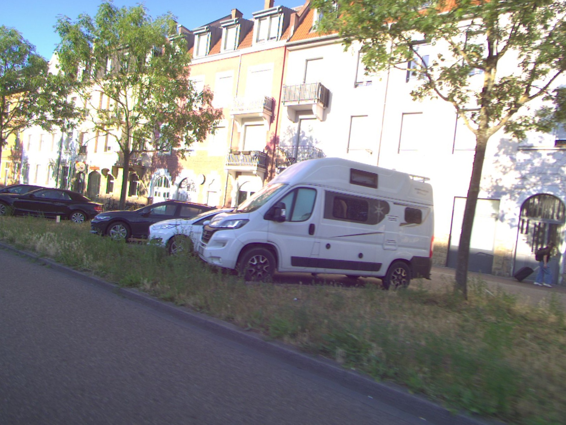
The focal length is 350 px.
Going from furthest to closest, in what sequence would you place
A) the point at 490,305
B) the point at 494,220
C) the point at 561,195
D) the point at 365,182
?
the point at 494,220, the point at 561,195, the point at 365,182, the point at 490,305

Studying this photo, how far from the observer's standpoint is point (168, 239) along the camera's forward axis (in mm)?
8983

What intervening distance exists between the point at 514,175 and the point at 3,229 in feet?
57.4

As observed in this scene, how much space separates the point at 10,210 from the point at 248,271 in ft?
40.8

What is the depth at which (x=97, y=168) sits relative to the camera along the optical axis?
31.2 metres

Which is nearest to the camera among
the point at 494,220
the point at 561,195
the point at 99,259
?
the point at 99,259

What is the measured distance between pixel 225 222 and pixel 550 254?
13015 mm

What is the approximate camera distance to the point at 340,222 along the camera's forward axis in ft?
24.1

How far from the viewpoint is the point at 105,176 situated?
99.8 ft

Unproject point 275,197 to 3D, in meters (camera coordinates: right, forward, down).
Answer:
(-0.13, 6.88, -0.28)

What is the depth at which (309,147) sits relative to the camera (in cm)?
1963

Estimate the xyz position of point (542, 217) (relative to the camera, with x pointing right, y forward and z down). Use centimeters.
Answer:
(1024, 1334, 19)

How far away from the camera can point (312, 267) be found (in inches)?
281

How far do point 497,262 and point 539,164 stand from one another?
4032 millimetres

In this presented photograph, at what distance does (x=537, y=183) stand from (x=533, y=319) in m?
9.32

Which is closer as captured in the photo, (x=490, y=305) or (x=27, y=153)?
(x=490, y=305)

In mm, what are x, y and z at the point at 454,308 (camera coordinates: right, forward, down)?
(3159, 6239, 1697)

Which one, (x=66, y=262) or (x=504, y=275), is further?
(x=504, y=275)

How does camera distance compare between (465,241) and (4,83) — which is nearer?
(465,241)

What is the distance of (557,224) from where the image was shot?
42.7 feet

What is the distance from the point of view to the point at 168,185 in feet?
93.9

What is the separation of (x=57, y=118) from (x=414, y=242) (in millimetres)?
21935

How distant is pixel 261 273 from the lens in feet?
22.1
